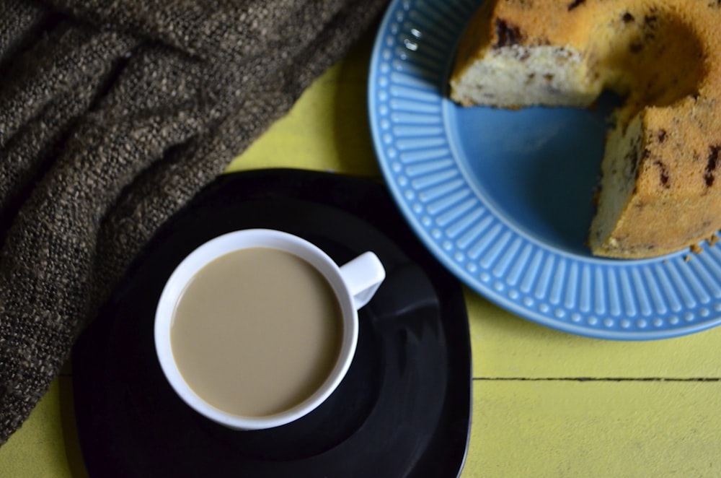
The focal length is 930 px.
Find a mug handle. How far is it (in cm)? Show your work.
Pixel: (363, 277)
Edge pixels: (356, 309), (368, 251)
Span in pixels = √((368 - 356)² + (309 - 251)²) = 59 px
Actual span ≈ 2.5 cm
Depth = focal length × actual span / span in pixels = 930 × 2.5 / 59 = 39.4 cm
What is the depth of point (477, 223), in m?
0.461
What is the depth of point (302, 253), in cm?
40.0
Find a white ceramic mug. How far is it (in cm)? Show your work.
Pixel: (340, 281)
Edge pixels: (158, 359), (383, 270)
Span in pixels = √((383 - 158)² + (359 - 270)²) = 242 px
Actual span ≈ 10.2 cm
Depth = focal length × actual span / span in pixels = 930 × 10.2 / 242 = 39.2 cm
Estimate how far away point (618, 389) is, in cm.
44.3
